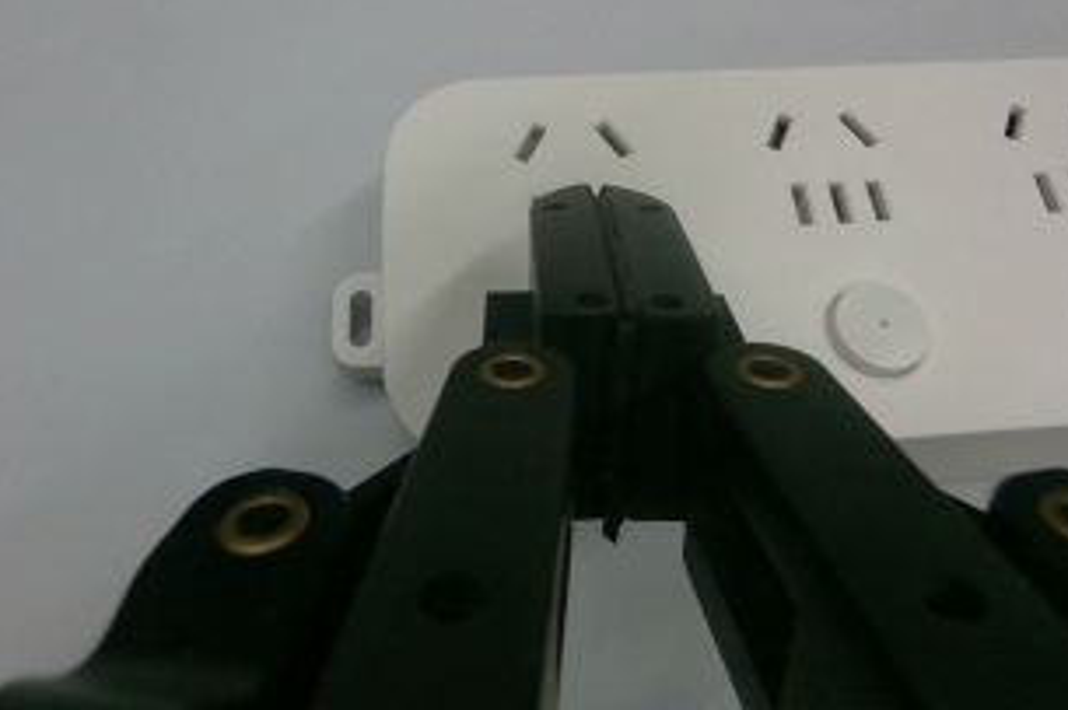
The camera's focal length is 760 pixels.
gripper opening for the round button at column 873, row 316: 15 mm
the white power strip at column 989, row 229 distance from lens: 123 mm
